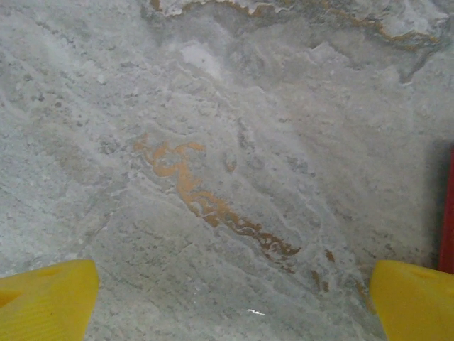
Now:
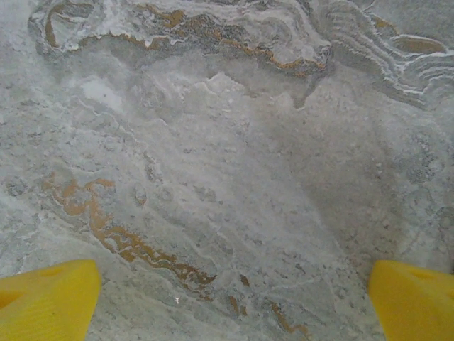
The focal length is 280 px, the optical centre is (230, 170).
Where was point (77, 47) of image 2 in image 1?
[180, 12]
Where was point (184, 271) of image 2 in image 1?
[268, 241]
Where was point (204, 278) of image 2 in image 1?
[288, 249]
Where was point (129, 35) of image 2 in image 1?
[233, 2]
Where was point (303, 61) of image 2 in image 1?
[414, 34]
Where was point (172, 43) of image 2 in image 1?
[276, 11]
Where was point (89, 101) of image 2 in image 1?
[188, 65]
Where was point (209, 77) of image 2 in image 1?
[312, 46]
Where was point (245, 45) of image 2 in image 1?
[353, 15]
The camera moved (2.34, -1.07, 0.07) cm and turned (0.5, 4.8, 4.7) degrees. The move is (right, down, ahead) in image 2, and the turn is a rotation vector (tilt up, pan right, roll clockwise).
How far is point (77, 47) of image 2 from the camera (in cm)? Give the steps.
Match in image 1: (180, 12)
Lens distortion: small
Corrected for the turn = (180, 12) rotated by (-0.5, -4.8, -4.7) degrees = (143, 18)
Parallax in x = 143 − 77 = 66 px
Pixels from centre = 143 − 230 = -87 px
Depth = (focal length × move right − pixels from centre × move ahead) / parallax = (280 × 2.34 − (-87) × 0.07) / 66 = (655.2 − (-6.09)) / 66 = 661.29 / 66 = 10.0 cm
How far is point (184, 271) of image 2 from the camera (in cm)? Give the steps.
Match in image 1: (268, 241)
Lens distortion: small
Corrected for the turn = (268, 241) rotated by (-0.5, -4.8, -4.7) degrees = (250, 241)
Parallax in x = 250 − 184 = 66 px
Pixels from centre = 250 − 230 = 20 px
Depth = (focal length × move right − pixels from centre × move ahead) / parallax = (280 × 2.34 − 20 × 0.07) / 66 = (655.2 − 1.4) / 66 = 653.8 / 66 = 9.9 cm
